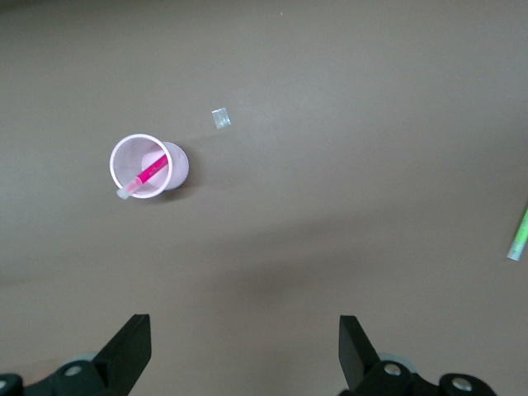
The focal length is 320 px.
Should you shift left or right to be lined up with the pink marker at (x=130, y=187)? left
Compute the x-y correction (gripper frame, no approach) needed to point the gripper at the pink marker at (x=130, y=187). left: 0.183 m and up: 0.056 m
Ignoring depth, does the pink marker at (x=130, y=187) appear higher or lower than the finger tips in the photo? higher
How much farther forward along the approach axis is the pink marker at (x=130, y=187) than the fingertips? 0.294 m
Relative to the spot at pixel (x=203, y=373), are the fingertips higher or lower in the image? higher
